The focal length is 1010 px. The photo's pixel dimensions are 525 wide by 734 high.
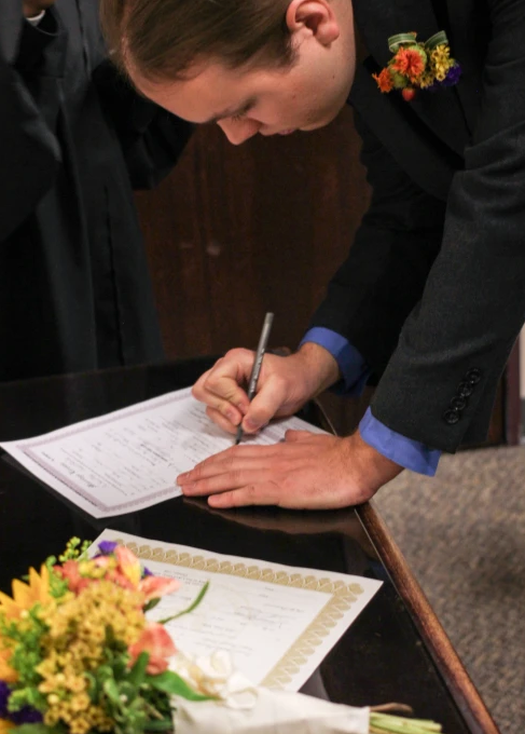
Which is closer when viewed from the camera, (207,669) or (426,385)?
(207,669)

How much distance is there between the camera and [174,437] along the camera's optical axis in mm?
1311

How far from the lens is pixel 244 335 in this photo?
2.82m

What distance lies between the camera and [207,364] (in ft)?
5.04

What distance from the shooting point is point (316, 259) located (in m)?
2.80

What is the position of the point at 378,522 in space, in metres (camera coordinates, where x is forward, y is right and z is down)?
(1.07, 0.12, 0.17)

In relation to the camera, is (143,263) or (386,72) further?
(143,263)

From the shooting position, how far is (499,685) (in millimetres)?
2000

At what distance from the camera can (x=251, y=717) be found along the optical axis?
68cm

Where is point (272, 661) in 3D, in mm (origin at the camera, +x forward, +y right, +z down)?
(847, 8, 248)

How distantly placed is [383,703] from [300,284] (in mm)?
2095

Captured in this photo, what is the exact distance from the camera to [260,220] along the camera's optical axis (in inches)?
108

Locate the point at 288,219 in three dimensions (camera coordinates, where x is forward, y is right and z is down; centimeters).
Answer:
(275, 7, -40)

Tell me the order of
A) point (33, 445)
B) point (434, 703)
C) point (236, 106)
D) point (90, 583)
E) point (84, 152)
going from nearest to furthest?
point (90, 583)
point (434, 703)
point (236, 106)
point (33, 445)
point (84, 152)

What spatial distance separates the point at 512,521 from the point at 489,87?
1.76m

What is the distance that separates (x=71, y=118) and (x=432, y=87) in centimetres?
87

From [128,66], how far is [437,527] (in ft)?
5.79

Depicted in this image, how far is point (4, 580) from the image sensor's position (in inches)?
39.1

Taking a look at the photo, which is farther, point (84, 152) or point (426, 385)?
point (84, 152)

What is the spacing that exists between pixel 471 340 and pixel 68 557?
558 millimetres

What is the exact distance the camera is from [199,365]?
1534mm

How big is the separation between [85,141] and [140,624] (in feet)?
4.59

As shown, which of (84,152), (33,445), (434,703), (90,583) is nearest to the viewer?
(90,583)
